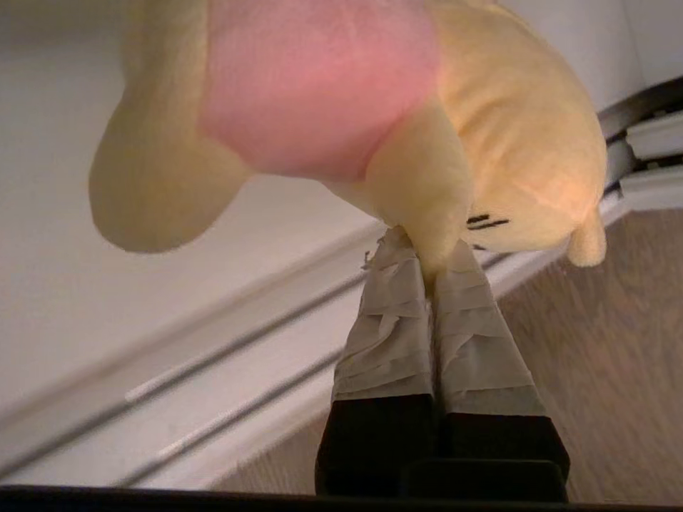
1. distance camera pixel (262,282)
28.3 cm
2. How far is pixel (661,421) from me, looking through this camera?
51.8 cm
3. Depth reading at pixel (116,364)?
25.4 cm
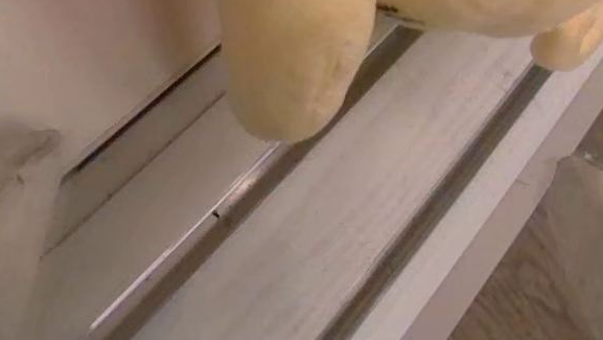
4. distance camera pixel (444,155)
19.0 cm
5. How far is pixel (198,108) from me, looking through this camera?
15.2 cm
6. Depth reading at pixel (425,297)?
18.1 cm
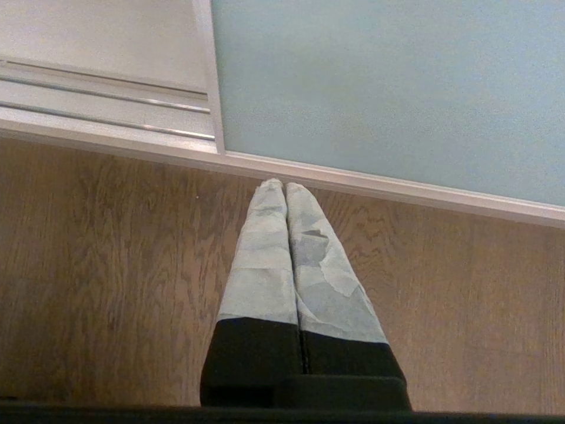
7. distance camera the sliding wardrobe door at (398,77)
30.8 cm
8. How far is pixel (107,299) from me, looking through this camera?
56.1 cm
9. Depth reading at pixel (16,300)?
54.2 cm
